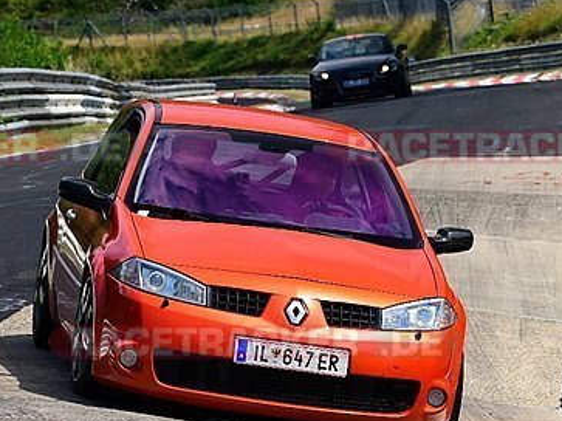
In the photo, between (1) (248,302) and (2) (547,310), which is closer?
(1) (248,302)

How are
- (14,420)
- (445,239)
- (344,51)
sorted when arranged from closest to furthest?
(14,420), (445,239), (344,51)

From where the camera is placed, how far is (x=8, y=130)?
2914 centimetres

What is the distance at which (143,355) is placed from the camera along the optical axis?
8530 millimetres

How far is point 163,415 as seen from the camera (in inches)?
347

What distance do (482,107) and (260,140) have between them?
67.8 ft

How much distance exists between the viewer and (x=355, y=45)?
3650 cm

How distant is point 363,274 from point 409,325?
34 centimetres

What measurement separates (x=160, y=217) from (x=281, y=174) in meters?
0.91

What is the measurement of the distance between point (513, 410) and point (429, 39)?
176ft

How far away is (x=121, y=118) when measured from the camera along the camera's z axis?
36.3ft

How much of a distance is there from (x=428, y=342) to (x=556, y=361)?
350cm

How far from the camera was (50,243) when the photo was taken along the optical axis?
10668mm

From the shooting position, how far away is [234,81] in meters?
67.2

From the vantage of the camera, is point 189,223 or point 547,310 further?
point 547,310

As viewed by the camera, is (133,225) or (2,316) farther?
(2,316)

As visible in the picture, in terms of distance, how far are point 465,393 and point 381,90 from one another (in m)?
24.6

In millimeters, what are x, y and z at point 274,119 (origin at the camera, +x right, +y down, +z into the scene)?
(-35, -514, 10472)

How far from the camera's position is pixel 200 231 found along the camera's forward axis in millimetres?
9129

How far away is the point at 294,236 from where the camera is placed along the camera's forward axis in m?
9.31

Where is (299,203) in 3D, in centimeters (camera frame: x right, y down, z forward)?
(10, -4, 971)

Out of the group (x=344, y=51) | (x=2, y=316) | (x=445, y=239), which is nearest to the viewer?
(x=445, y=239)

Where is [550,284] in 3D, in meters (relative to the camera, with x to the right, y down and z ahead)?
(2.15, 0.59, 14.79)
